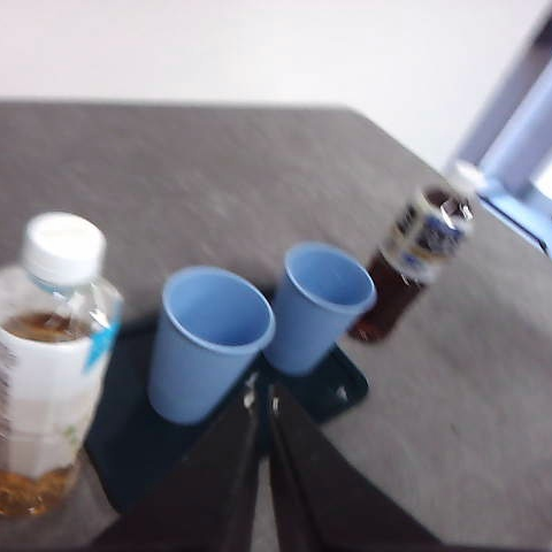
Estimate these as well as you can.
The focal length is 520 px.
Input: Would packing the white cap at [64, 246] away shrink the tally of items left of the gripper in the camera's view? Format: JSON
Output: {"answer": "yes"}
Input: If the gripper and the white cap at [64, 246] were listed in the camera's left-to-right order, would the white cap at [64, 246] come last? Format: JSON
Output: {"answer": "no"}
